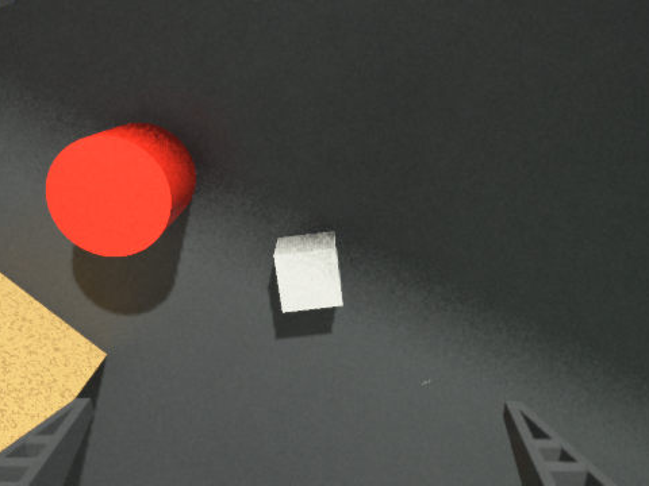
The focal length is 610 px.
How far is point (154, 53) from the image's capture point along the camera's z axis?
251mm

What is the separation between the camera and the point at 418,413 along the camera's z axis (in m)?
0.299

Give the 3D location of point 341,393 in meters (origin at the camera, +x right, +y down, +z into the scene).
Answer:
(0.008, 0.073, 0.296)

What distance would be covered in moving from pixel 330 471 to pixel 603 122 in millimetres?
208

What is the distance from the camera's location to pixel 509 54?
0.822ft

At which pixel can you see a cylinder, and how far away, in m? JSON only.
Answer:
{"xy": [121, 188], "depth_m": 0.221}

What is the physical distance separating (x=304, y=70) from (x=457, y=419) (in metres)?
0.180

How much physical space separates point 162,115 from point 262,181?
0.050 m

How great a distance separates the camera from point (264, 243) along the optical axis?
0.274 m

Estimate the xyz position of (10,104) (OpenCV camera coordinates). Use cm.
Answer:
(-13.0, -5.7, 25.6)

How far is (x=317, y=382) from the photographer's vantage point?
0.965 feet

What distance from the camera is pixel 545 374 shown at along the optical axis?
29.3 cm

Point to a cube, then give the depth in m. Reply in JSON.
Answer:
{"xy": [308, 272], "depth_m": 0.251}

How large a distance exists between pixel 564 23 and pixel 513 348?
0.477 feet

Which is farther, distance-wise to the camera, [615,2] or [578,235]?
[578,235]

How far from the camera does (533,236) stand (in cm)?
27.3

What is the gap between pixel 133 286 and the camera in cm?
28.0
